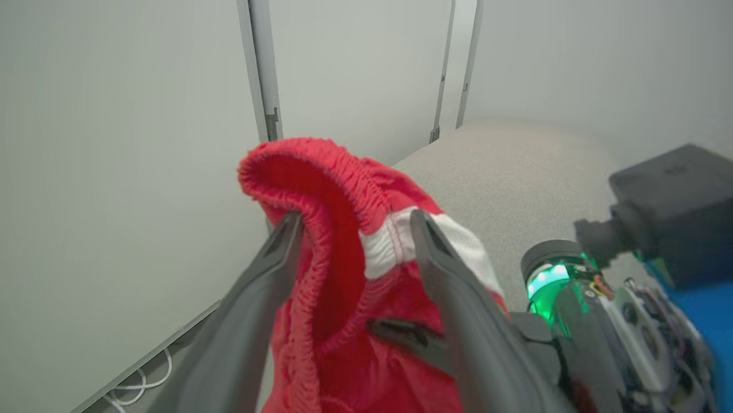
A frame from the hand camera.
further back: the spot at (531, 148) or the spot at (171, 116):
the spot at (531, 148)
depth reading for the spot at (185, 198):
552 mm
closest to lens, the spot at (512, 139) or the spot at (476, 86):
the spot at (512, 139)
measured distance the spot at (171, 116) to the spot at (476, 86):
1357 mm
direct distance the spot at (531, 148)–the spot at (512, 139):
90 mm
